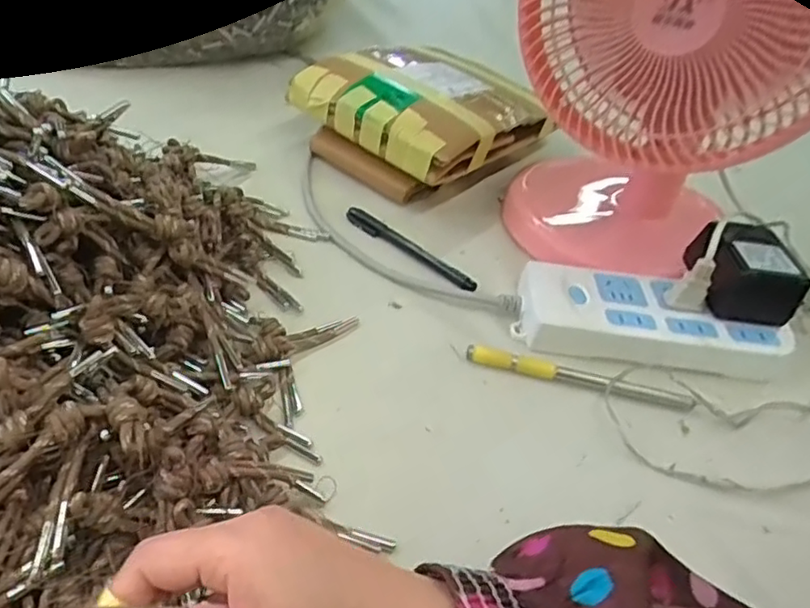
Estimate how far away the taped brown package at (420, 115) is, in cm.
64.8
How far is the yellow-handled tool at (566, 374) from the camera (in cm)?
44.3
